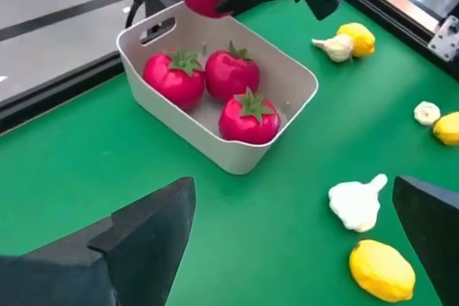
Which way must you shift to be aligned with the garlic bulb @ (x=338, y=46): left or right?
right
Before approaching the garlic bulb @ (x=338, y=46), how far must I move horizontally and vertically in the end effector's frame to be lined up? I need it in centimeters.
10.7 right / 3.6 up
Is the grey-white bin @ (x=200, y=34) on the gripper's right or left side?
left
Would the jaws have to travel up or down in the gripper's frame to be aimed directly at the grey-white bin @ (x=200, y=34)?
up
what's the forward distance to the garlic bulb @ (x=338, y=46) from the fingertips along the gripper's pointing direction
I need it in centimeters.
41.6
